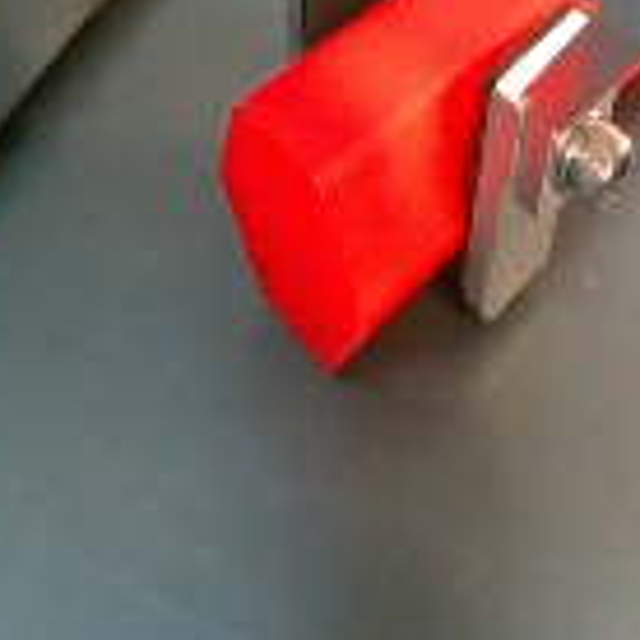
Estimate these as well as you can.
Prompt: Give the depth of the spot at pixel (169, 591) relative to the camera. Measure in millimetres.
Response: about 120 mm

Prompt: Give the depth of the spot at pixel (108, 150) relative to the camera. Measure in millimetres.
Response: about 172 mm

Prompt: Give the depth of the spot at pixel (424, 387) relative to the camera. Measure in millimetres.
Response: about 136 mm

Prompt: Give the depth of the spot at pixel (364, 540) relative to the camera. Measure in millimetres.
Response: about 122 mm

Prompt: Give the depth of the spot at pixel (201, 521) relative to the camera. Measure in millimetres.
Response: about 125 mm

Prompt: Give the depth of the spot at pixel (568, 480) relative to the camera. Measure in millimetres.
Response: about 125 mm

